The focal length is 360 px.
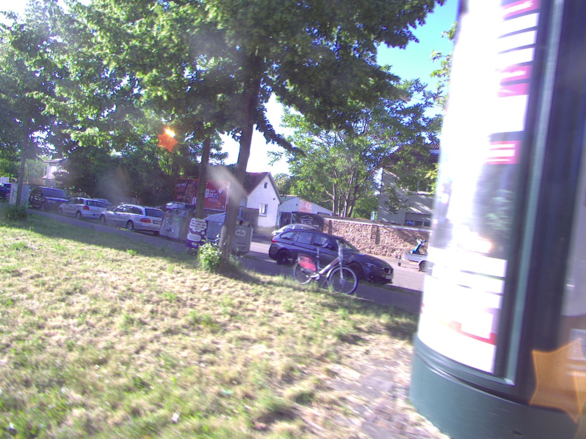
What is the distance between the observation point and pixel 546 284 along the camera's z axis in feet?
7.67

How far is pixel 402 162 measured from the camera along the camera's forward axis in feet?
82.1

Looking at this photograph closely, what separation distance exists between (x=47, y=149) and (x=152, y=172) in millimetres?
22258

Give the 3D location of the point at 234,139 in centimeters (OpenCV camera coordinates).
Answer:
(-136, -177, 852)

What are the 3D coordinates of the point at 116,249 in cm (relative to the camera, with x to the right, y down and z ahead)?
(-475, 79, 996)

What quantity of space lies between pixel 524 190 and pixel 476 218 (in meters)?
0.37

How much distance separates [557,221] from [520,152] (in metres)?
0.53

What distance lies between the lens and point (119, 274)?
266 inches

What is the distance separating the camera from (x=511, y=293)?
2474 mm

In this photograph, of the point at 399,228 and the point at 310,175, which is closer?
the point at 399,228

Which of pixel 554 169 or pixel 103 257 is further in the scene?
pixel 103 257

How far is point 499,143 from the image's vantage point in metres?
2.63

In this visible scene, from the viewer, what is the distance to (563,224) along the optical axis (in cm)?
234

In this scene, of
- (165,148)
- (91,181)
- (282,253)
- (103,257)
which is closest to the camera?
(103,257)

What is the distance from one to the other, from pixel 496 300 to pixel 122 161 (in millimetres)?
38385

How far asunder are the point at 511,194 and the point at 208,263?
20.7ft

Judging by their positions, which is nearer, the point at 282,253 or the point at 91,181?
the point at 282,253

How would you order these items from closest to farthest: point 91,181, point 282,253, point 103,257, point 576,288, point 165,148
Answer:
point 576,288, point 103,257, point 165,148, point 282,253, point 91,181

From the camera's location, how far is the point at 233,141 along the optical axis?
332 inches

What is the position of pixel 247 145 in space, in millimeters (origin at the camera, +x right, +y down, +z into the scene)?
(-991, -1564, 8026)

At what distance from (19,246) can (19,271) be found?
2799 mm

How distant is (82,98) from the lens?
328 inches

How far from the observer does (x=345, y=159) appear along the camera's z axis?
966 inches
